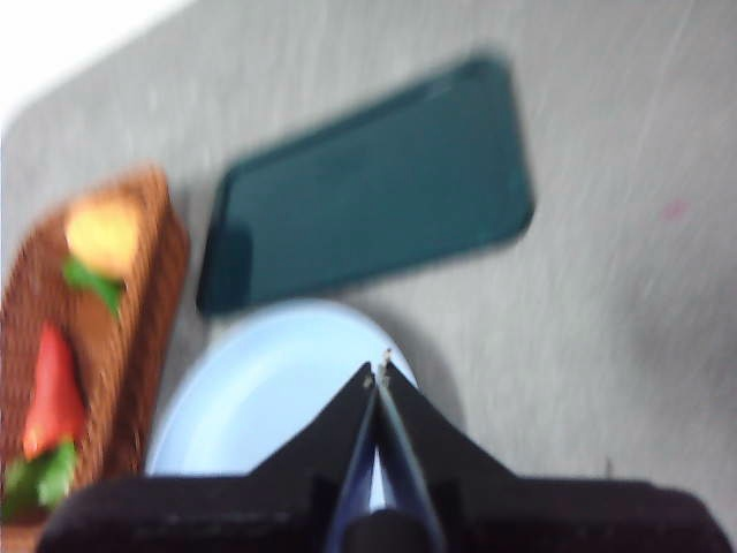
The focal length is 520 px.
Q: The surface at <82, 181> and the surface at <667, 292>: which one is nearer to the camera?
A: The surface at <667, 292>, I think.
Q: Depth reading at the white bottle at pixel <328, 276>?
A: There isn't a white bottle in this view.
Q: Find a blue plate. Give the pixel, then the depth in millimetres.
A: <266, 393>, 346 millimetres
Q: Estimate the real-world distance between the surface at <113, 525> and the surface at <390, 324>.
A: That's roughly 271 millimetres.
